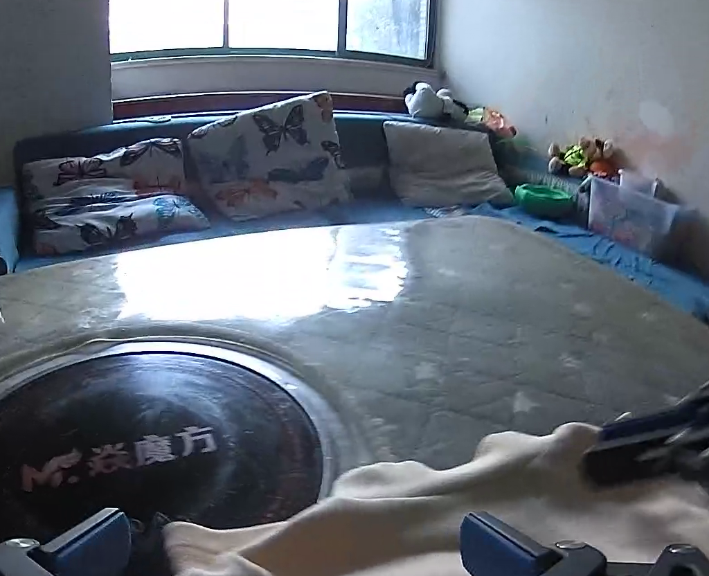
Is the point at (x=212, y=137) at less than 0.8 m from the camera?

No.

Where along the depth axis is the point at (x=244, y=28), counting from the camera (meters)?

The picture puts the point at (x=244, y=28) at a depth of 2.62 m.

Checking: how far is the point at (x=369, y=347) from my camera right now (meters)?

From the lens, the point at (x=369, y=347) is about 0.38 m away.

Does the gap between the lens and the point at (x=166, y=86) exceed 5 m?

No.

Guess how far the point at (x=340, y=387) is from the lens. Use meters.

The camera is separated from the point at (x=340, y=387) by 0.32 m.

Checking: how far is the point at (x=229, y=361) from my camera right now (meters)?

The depth of the point at (x=229, y=361) is 0.35 m.

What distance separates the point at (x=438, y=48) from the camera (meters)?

From the lens, the point at (x=438, y=48) is about 3.15 m away.

